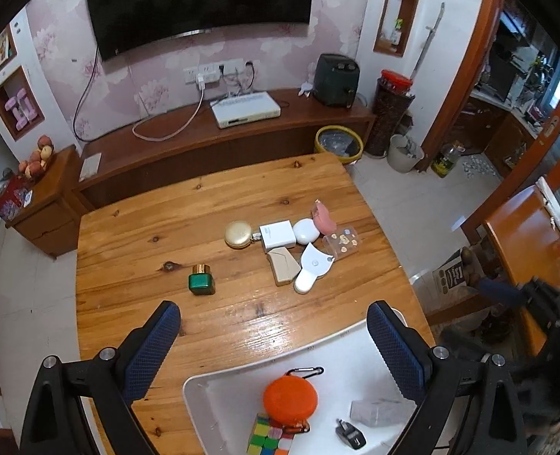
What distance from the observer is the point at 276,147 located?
1218mm

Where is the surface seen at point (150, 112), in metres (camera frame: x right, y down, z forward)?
(-0.736, -0.673, 1.092)

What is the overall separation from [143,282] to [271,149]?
1019 millimetres

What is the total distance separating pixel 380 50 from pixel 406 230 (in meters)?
1.160

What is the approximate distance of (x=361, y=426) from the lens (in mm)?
260

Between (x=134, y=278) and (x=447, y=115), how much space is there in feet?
5.629

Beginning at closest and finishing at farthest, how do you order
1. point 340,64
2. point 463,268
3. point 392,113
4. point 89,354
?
point 89,354 → point 463,268 → point 340,64 → point 392,113

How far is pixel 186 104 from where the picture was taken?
1.159 meters

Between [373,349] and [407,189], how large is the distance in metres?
1.369

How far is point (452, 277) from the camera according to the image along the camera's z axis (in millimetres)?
950

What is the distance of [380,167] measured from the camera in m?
1.499

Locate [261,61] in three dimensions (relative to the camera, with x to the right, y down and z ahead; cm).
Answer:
(-9.4, -94.2, 109.2)

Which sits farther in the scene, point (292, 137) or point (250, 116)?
point (292, 137)

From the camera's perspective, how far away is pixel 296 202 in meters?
0.477

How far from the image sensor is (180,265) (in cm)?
38.7

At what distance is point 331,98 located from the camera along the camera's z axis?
1160mm

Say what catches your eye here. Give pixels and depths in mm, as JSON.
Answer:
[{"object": "worktop", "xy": [136, 257], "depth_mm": 386}, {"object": "white bin", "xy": [209, 395], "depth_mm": 277}]

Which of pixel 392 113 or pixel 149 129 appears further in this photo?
pixel 392 113
